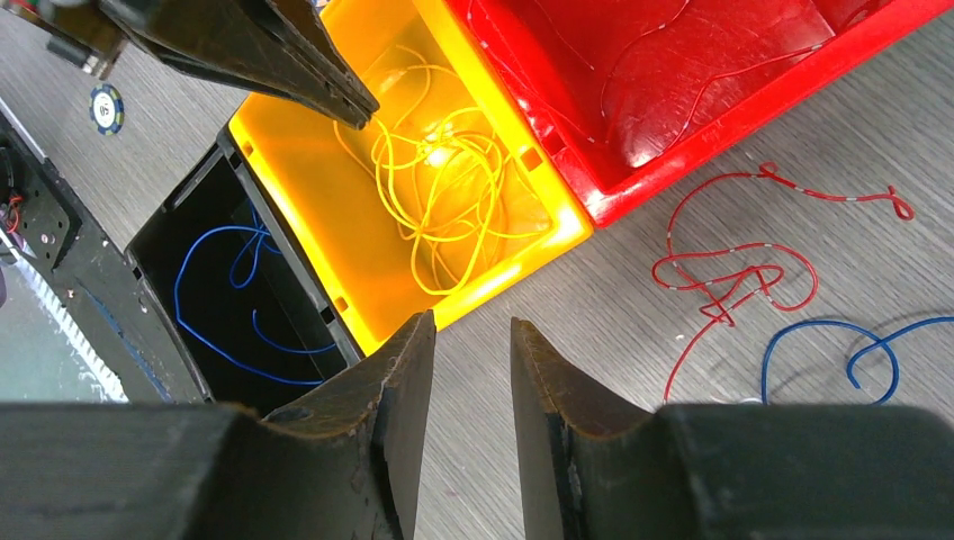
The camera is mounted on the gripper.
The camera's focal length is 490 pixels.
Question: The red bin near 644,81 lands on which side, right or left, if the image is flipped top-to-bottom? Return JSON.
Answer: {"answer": "right"}

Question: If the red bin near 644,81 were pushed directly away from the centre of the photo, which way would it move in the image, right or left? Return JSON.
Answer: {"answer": "right"}

